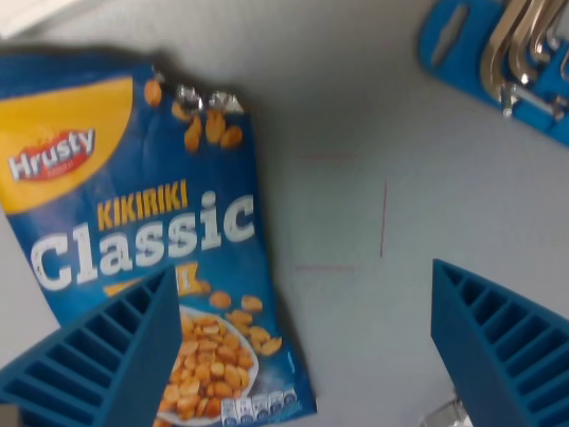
What depth does the camera see the point at (334, 373) at?

39.7 centimeters

Compared with the point at (107, 127), is the point at (233, 381) farther from the camera?

yes

What's the depth to the point at (85, 324)?

11.6 centimeters

Find the distance between the point at (202, 191) and the camera.

31.5 centimeters

What's the distance from my viewpoint to the point at (439, 84)?

33.9 centimeters

How far does the point at (550, 152) lie from the point of view of this shot?

35.1 centimeters

